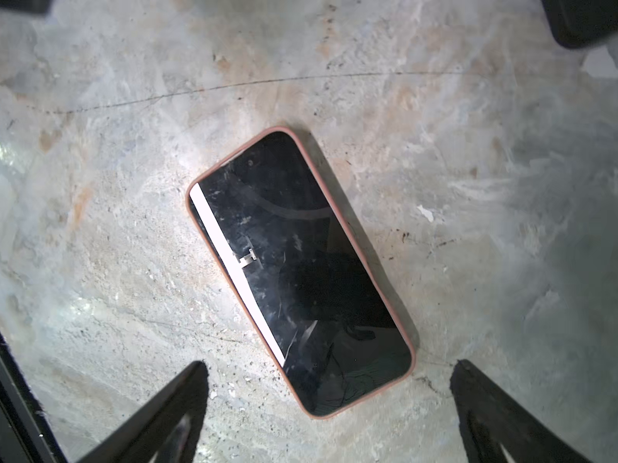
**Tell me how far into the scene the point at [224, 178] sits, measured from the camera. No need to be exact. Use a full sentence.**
The point at [224, 178] is at a depth of 149 mm.

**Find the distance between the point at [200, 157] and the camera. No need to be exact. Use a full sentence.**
The point at [200, 157] is at a depth of 162 mm.

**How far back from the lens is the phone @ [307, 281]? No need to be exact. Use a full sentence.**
Along the camera's viewing axis, the phone @ [307, 281] is 149 mm out.

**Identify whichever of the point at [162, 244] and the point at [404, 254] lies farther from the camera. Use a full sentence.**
In terms of distance to the camera, between the point at [162, 244] and the point at [404, 254] the larger belongs to the point at [162, 244].

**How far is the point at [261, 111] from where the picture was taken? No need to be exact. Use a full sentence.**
By my estimate, the point at [261, 111] is 154 mm from the camera.

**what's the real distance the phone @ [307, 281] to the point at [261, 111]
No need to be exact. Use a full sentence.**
The straight-line distance between the phone @ [307, 281] and the point at [261, 111] is 96 mm.

